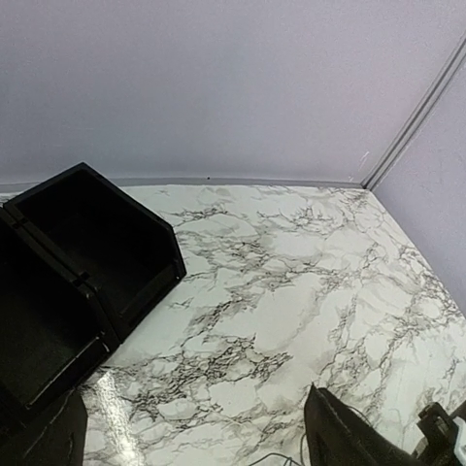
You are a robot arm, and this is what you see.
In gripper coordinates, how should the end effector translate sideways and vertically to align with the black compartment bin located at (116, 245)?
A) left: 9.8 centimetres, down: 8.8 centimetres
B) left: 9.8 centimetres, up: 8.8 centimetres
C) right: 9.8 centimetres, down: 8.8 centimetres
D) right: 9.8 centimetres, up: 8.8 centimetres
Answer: A) left: 9.8 centimetres, down: 8.8 centimetres
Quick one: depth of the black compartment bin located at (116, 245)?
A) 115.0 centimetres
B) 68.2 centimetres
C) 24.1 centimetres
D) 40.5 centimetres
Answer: D) 40.5 centimetres
